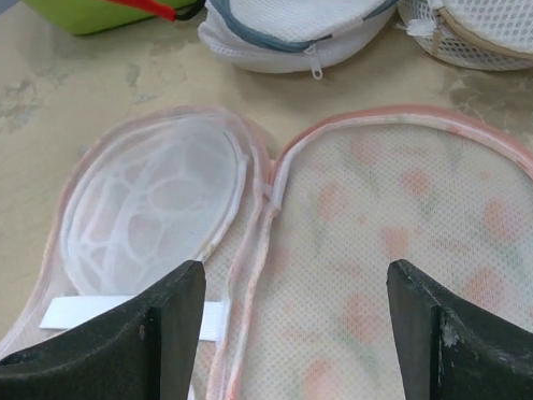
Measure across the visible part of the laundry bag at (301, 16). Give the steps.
Real span ≈ 14.0 cm
Endpoints: (207, 16), (390, 16)
Apparent span = 390 - 207 = 183 px
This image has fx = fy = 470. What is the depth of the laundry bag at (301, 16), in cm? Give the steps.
Depth = focal length * real span / apparent span = 470 * 14.0 / 183 = 36.0 cm
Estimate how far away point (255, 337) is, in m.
0.277
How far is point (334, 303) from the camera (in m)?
0.275
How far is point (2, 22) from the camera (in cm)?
58.1
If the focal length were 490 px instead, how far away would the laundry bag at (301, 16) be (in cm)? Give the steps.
Depth = focal length * real span / apparent span = 490 * 14.0 / 183 = 37.5 cm
